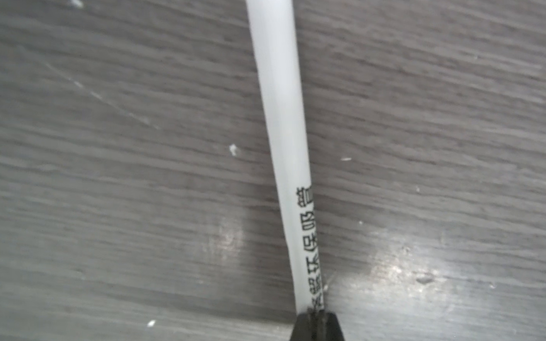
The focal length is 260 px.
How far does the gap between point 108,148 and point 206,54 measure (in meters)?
0.04

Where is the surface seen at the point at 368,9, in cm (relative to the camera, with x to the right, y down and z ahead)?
(2.7, -4.2, 7.2)

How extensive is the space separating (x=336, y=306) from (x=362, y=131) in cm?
6.1

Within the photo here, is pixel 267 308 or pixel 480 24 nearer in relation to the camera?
pixel 480 24

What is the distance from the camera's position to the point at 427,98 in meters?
0.07

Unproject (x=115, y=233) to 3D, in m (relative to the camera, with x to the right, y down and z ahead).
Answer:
(-0.052, 0.020, 0.096)

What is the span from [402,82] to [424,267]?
0.201 ft

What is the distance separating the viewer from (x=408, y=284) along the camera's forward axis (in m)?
0.09

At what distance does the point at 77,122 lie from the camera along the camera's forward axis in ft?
0.29

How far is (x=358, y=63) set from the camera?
0.07 metres

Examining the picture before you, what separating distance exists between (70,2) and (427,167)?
0.11 m

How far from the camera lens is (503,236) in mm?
80

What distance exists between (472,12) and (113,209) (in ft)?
0.41

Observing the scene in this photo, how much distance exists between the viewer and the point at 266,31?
7.2 cm

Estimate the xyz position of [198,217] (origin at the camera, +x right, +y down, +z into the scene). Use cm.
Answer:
(-2.4, 1.5, 9.1)

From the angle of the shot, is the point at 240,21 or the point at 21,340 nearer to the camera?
the point at 240,21

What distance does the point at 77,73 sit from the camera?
0.281 ft

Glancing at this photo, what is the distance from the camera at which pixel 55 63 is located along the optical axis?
0.09 m

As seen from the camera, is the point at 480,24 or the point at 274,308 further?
the point at 274,308

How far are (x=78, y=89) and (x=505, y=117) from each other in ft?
0.43

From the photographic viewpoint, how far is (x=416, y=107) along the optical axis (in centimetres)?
7.6
